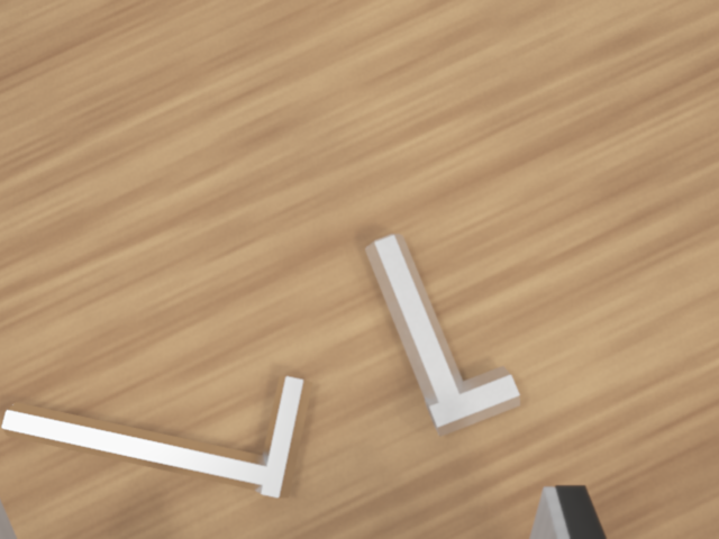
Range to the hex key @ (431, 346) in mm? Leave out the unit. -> 161
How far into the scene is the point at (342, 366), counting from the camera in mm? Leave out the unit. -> 169
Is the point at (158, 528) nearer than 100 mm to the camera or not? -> no
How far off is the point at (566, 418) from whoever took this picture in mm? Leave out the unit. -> 166
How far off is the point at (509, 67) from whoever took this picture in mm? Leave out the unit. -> 181
